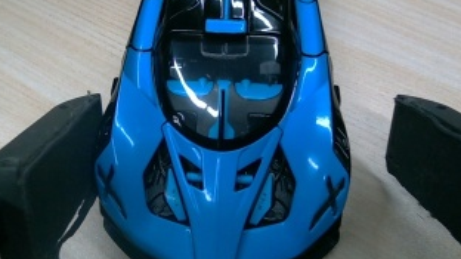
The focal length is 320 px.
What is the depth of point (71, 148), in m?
0.07
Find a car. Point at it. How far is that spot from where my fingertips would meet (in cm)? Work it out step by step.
Where the fingertips would meet: pixel (243, 104), depth ≈ 11.2 cm
Car: pixel (223, 162), depth ≈ 8.3 cm
Forward = object depth - fingertip depth = 8.3 - 11.2 = -2.9 cm
Right of the fingertips ≈ -0.7 cm
Down from the fingertips ≈ 1.3 cm
Distance = √(forward² + right² + down²) = √((-2.9)² + (-0.7)² + 1.3²) = 3.3 cm
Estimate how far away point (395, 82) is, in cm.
12.1
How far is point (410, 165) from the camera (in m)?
0.08
